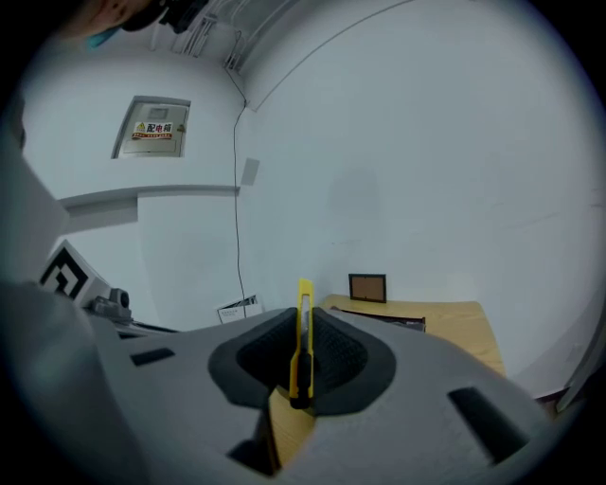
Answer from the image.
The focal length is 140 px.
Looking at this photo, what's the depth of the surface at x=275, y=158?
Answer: Approximately 793 mm.
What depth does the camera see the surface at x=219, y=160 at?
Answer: Approximately 823 mm.
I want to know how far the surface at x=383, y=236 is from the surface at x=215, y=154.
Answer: Approximately 1106 mm.
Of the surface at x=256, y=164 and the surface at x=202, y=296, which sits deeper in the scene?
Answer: The surface at x=256, y=164.
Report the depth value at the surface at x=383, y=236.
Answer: Approximately 468 mm.
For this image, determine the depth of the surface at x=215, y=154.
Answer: Approximately 806 mm.
